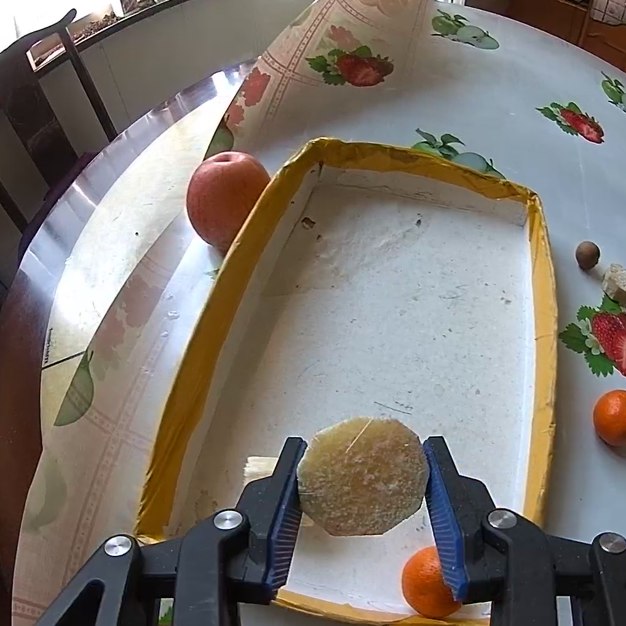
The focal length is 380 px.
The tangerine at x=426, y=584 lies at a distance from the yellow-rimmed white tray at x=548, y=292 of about 7.1 in.
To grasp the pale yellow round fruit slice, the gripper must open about 1.4 in.
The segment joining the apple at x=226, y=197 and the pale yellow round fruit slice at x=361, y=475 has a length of 8.3 in.
